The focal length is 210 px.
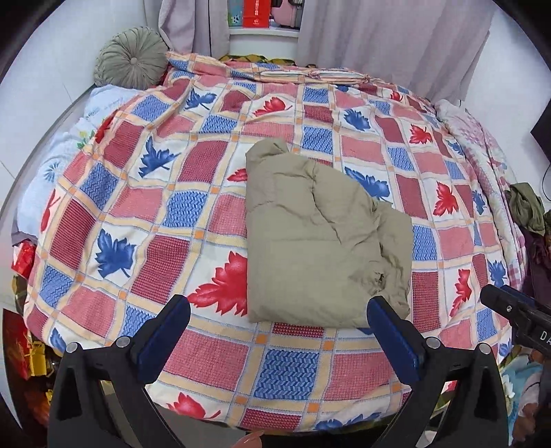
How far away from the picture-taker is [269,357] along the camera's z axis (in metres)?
0.328

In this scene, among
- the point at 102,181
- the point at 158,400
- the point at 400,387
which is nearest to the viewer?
the point at 158,400

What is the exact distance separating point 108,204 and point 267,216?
0.427 meters

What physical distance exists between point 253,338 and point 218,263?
159 millimetres

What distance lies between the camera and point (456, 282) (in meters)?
0.408

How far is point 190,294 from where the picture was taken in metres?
0.363

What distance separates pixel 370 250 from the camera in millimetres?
331

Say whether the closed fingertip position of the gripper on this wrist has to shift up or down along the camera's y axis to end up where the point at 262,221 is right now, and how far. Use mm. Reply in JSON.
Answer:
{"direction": "up", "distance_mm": 59}

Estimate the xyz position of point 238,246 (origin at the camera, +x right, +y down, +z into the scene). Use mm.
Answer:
(-77, 22, 416)

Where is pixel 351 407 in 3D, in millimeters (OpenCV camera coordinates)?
(133, 305, 271)

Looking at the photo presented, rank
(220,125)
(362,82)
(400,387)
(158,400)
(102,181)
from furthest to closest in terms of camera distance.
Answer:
1. (362,82)
2. (220,125)
3. (102,181)
4. (400,387)
5. (158,400)

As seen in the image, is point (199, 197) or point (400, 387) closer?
point (400, 387)

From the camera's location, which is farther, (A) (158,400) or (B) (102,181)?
(B) (102,181)

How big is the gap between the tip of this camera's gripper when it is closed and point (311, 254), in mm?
187

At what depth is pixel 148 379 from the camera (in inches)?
2.41

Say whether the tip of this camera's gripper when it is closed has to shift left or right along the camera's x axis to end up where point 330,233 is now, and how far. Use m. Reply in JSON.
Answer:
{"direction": "right", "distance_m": 0.084}

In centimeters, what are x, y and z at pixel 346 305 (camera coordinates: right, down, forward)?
(9.7, 9.7, 27.4)

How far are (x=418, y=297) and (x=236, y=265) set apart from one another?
415 millimetres

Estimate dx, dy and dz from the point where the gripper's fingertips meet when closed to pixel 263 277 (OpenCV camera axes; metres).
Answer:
(-0.020, 0.027, 0.180)

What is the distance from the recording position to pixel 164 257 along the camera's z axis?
0.395m

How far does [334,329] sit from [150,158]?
0.607m

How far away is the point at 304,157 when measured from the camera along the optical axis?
0.384m

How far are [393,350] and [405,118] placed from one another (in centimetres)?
94.7

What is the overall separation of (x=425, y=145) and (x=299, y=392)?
0.872 m

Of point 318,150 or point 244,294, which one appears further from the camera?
point 318,150

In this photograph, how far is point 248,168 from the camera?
0.439 m

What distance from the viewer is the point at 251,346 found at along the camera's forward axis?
13.22 inches
